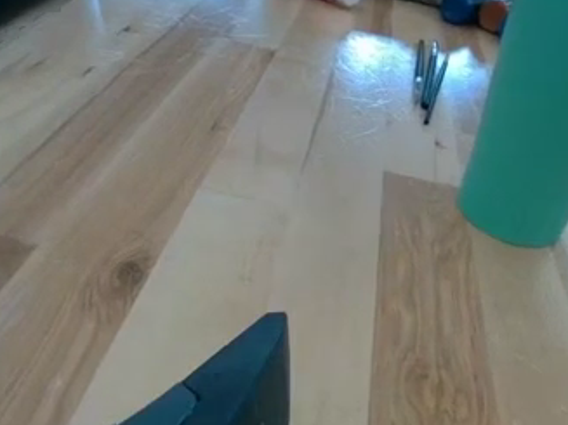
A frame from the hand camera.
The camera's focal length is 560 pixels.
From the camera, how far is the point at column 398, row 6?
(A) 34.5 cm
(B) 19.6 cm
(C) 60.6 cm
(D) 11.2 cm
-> (C) 60.6 cm
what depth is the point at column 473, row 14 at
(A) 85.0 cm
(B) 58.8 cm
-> (B) 58.8 cm
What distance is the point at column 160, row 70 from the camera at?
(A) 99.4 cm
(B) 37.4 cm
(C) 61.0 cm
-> (B) 37.4 cm
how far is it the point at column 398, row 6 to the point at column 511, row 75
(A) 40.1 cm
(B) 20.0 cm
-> (A) 40.1 cm
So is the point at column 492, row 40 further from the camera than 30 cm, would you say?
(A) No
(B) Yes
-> (B) Yes
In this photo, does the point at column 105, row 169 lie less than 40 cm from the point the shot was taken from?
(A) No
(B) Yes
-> (B) Yes
